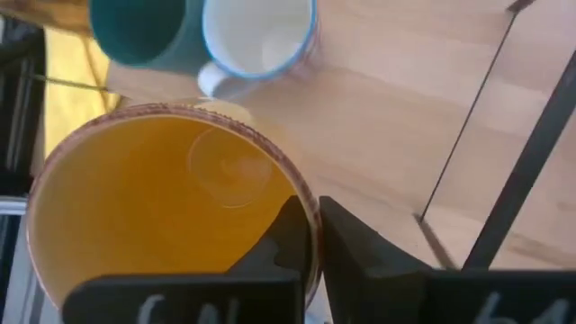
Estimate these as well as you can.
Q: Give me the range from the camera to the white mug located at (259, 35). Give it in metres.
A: 0.212
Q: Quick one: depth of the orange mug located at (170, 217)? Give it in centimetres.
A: 14.4
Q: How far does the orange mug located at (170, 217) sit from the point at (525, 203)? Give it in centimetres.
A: 33.6
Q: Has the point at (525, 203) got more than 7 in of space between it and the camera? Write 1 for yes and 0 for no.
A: 1
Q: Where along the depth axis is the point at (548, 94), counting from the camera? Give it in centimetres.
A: 28.2
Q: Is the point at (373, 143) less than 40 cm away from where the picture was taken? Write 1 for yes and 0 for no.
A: 1
